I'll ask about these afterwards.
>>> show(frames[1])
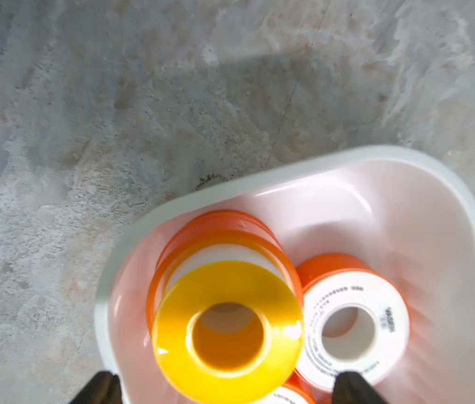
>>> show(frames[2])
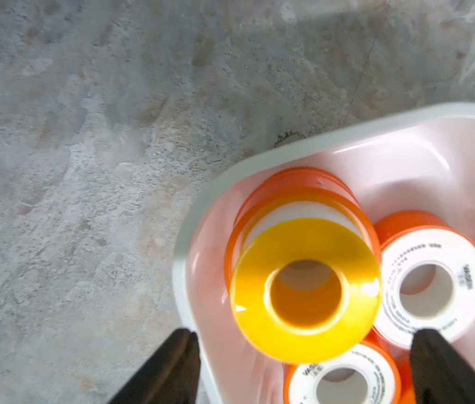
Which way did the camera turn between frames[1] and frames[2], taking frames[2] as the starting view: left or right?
right
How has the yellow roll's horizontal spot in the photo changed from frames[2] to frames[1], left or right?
left
